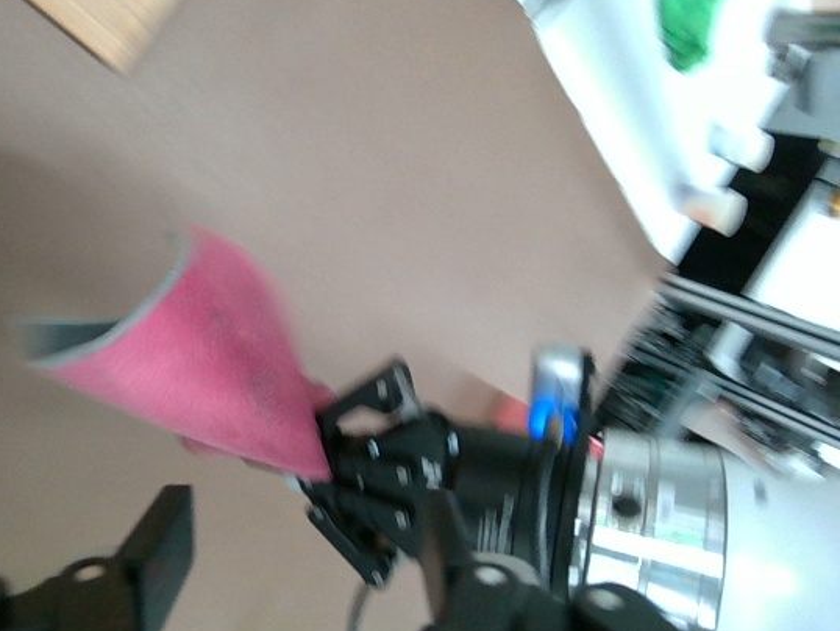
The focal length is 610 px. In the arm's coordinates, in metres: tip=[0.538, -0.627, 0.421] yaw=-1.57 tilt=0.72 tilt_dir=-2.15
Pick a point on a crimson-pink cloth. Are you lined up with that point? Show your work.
Crimson-pink cloth: at (203, 364)
Where the gripper would land if lowered straight down: (158, 369)
Gap right in the image ≈ 0.018 m
Gap up in the image ≈ -0.004 m
Image right, in the arm's axes = (cos(yaw), sin(yaw)) = (cos(-1.57), sin(-1.57)) = (0.001, -1.000)
Image up, in the arm's axes = (-sin(yaw), cos(yaw)) = (1.000, 0.001)
Move = gap right · image right + gap up · image up = 0.018 · (0.001, -1.000) + (-0.004) · (1.000, 0.001) = (-0.004, -0.018) m
New position = tip + move = (0.538, -0.627) + (-0.004, -0.018) = (0.534, -0.645) m
Length of the move = √((-0.004)² + (-0.018)²) = 0.018 m
Lined up (within 0.02 m)? 0.018 < 0.02, so yes
